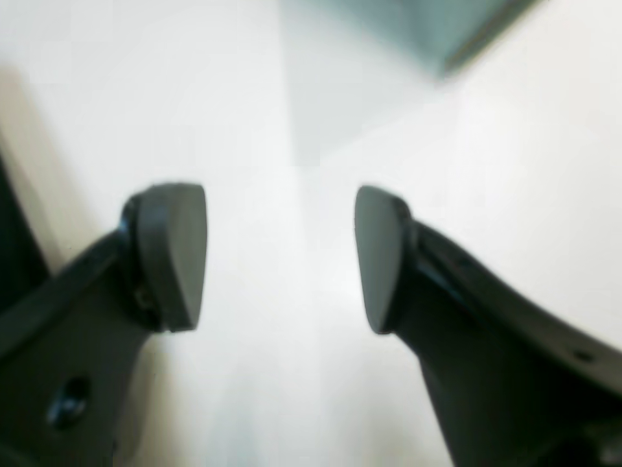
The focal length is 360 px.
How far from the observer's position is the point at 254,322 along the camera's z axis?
0.692ft

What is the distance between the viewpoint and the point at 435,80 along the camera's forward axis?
0.304 metres

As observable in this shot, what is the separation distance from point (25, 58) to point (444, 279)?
283 millimetres

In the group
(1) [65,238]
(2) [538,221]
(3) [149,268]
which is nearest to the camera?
(3) [149,268]

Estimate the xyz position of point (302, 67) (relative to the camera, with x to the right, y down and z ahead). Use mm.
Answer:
(-7, -126, 269)

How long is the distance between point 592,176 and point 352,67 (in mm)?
227

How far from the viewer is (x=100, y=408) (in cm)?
7.0

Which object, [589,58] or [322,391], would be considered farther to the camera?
[589,58]

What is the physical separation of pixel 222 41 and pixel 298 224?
14.9 cm

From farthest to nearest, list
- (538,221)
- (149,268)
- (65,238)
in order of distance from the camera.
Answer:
(538,221), (65,238), (149,268)

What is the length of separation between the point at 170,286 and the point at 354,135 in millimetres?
212

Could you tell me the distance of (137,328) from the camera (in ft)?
0.280

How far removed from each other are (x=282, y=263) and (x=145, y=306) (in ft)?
0.467

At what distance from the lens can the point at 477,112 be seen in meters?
0.308

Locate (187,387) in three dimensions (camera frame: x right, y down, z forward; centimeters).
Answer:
(-6.9, 8.6, 19.1)

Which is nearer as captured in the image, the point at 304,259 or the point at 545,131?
the point at 304,259

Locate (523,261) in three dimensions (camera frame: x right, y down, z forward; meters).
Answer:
(0.158, 0.021, 0.279)

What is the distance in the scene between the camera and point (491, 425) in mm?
65

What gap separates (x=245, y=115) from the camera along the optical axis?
0.245 m

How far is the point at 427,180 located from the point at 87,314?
0.251 metres

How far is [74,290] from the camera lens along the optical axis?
66 mm

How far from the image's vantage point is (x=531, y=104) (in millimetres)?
329

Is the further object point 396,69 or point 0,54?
point 396,69
